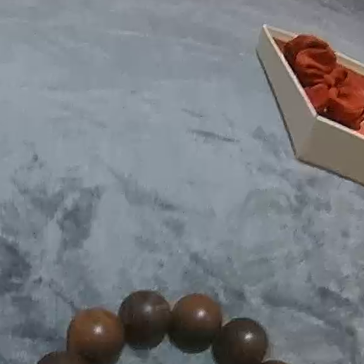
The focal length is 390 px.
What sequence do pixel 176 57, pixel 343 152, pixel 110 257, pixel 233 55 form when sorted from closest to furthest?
pixel 110 257 → pixel 343 152 → pixel 176 57 → pixel 233 55

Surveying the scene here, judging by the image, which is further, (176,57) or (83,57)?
(176,57)

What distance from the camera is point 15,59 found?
0.283 m

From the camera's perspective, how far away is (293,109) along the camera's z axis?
0.920ft

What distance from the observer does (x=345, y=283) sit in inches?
7.10

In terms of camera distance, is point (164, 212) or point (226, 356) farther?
point (164, 212)

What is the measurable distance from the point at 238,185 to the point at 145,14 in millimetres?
328

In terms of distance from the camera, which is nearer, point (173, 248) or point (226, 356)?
point (226, 356)

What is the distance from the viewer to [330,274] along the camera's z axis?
18.1 cm

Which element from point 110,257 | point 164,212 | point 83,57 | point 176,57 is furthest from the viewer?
point 176,57

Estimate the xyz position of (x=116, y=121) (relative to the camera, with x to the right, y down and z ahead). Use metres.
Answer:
(-0.039, -0.038, 0.235)

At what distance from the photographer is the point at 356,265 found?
19.3cm

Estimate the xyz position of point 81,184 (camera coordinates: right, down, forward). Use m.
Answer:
(-0.048, 0.001, 0.184)

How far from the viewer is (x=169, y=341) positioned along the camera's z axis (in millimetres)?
134

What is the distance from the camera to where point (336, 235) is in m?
0.207

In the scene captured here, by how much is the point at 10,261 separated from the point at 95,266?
34 mm

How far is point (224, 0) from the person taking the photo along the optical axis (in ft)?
2.160

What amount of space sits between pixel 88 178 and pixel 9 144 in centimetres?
5.0

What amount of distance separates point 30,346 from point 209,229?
0.098m

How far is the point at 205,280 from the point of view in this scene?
15.8cm

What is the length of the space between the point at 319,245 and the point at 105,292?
0.380ft

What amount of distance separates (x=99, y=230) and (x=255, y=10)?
0.624 meters

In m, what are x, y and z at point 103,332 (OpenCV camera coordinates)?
(-0.024, 0.048, 0.115)
